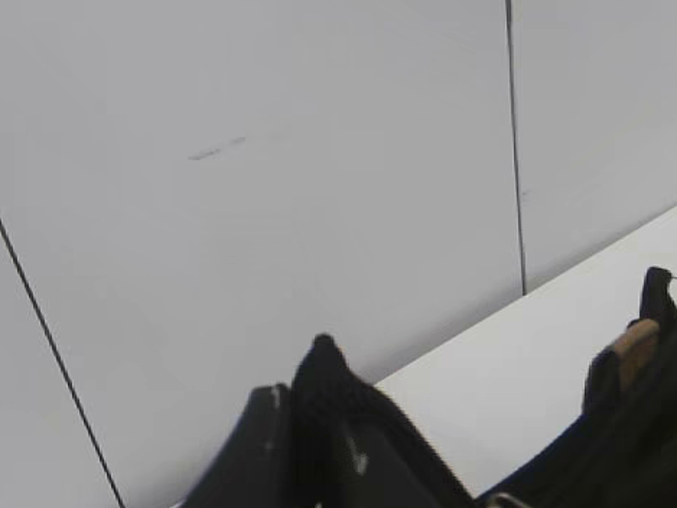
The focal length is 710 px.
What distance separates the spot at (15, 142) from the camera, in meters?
about 0.402 m
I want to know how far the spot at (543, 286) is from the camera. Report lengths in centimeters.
about 70.1 cm
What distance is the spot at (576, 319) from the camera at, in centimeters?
about 64.8 cm
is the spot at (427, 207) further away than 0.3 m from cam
yes
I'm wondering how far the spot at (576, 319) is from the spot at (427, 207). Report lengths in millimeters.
about 174 mm
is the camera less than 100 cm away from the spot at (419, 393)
yes
